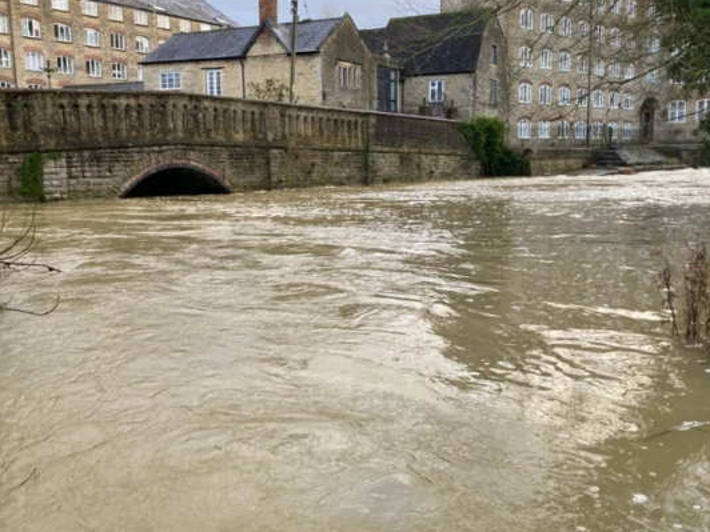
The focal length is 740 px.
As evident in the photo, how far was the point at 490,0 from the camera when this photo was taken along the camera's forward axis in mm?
11010

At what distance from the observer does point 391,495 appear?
3505 millimetres

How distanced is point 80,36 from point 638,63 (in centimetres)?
4668

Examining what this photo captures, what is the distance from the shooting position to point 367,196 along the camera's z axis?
22091 millimetres

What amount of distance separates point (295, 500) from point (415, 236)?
9107 millimetres

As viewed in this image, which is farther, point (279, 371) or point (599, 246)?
point (599, 246)

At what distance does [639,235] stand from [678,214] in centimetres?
447

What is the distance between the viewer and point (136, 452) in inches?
157

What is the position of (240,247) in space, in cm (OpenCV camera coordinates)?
(-169, -28, 1108)

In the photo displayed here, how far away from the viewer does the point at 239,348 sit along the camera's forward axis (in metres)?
5.74

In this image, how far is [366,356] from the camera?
18.0ft

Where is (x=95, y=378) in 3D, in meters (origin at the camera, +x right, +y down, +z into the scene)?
(-1.76, 0.76, 5.13)

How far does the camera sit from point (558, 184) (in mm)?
29618

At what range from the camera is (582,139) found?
167ft

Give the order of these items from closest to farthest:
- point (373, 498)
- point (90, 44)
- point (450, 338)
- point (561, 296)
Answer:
point (373, 498)
point (450, 338)
point (561, 296)
point (90, 44)

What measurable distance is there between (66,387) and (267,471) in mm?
1906

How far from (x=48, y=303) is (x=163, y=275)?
5.43 ft

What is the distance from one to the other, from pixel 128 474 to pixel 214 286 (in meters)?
4.44

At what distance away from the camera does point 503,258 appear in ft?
32.4

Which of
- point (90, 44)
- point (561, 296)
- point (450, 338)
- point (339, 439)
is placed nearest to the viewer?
point (339, 439)

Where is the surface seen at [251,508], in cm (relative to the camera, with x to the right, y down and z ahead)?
(-47, 111, 342)

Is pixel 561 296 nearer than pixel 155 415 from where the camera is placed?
No

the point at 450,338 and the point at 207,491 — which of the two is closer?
the point at 207,491
